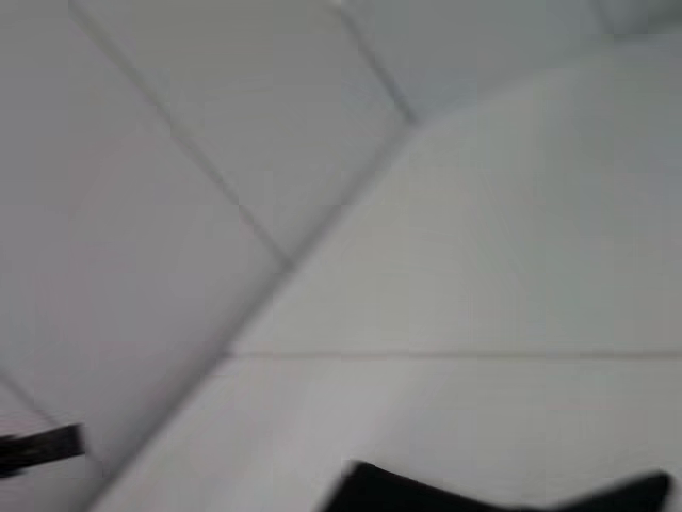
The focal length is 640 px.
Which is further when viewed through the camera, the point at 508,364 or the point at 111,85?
the point at 111,85

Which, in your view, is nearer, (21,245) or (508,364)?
(508,364)

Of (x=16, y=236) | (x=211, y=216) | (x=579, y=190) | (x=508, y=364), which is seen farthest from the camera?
(x=211, y=216)

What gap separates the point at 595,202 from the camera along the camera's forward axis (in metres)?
0.578

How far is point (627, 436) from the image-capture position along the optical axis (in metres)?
0.374

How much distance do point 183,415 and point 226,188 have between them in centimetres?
35.8

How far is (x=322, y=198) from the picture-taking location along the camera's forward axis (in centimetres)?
108.1

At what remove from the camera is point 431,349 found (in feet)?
1.826

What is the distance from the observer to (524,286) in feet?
1.787

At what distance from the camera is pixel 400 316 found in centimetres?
63.1

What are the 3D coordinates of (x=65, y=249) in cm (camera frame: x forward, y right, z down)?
(82.6, -35.7, -1.2)

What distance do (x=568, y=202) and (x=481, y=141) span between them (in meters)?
0.264

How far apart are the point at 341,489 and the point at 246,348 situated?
13.64 inches

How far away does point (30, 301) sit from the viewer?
79.9 centimetres

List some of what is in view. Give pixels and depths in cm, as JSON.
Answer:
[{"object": "shirt", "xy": [386, 493], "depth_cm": 45.3}]

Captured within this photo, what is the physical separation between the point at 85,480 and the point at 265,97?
604 millimetres

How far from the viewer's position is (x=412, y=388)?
52.9 centimetres

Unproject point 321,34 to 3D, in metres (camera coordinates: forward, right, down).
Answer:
(1.088, -0.043, -0.375)
